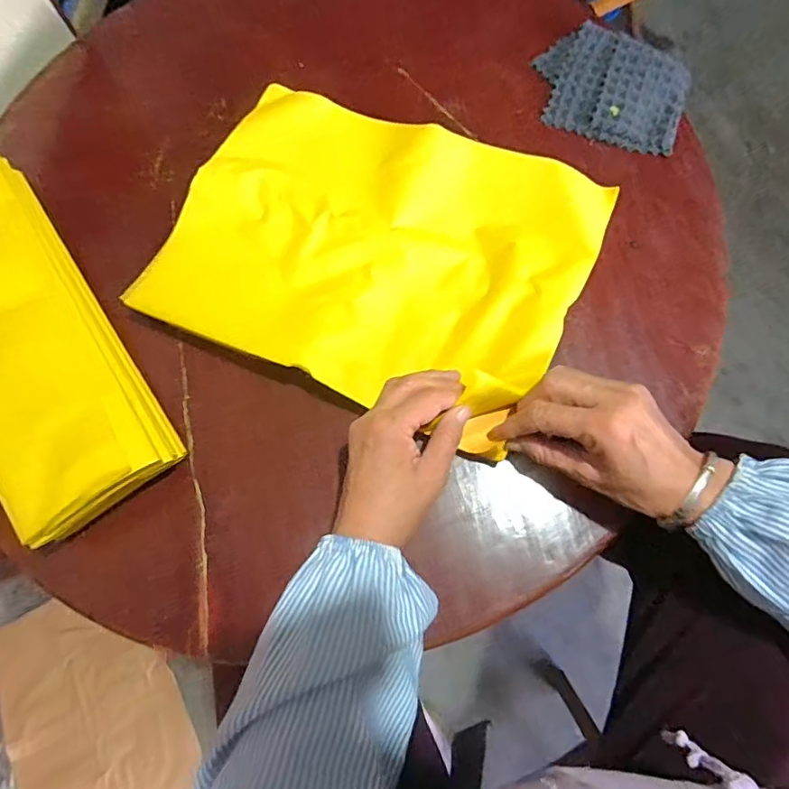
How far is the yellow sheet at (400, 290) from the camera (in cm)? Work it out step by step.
Edges: (194, 175), (563, 331)
True span ≈ 34.1 cm
Span in the image = √((563 - 194)² + (331 - 175)²) = 401 px
Focal length ≈ 530 px
Depth = focal length × true span / span in the image = 530 × 34.1 / 401 = 45.1 cm
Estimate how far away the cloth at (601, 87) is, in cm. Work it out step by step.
Edges: (532, 61), (683, 114)
True span ≈ 15.6 cm
Span in the image = √((683 - 532)² + (114 - 61)²) = 160 px
Depth = focal length × true span / span in the image = 530 × 15.6 / 160 = 51.7 cm
